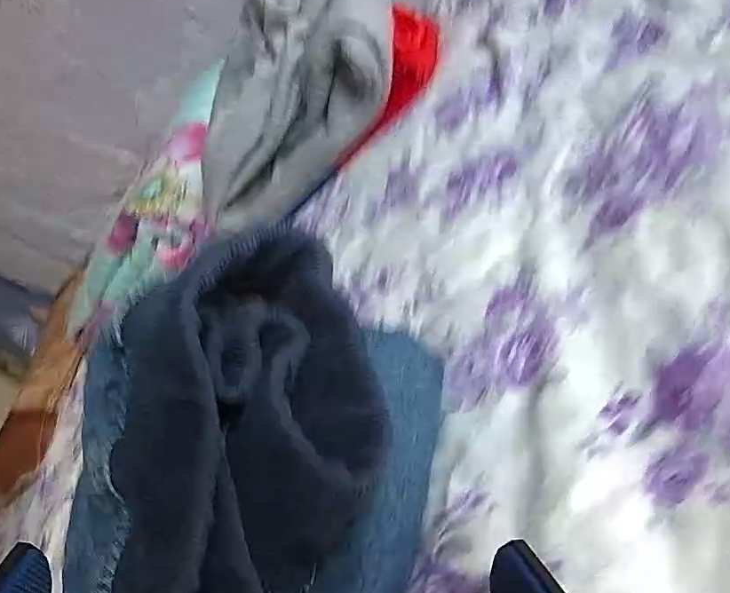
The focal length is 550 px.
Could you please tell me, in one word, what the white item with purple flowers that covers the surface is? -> Bedsheet
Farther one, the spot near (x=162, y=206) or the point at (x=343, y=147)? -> The spot near (x=162, y=206) is the farther one.
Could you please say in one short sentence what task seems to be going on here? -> Someone or something seems to be handling or sorting clothes with a gripper.
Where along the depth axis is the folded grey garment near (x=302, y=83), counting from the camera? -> The folded grey garment near (x=302, y=83) sits about 38.0 cm away.
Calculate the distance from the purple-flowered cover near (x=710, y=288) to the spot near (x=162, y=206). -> The distance is about 62.2 cm.
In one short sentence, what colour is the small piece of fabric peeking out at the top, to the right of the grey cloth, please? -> The fabric is bright red.
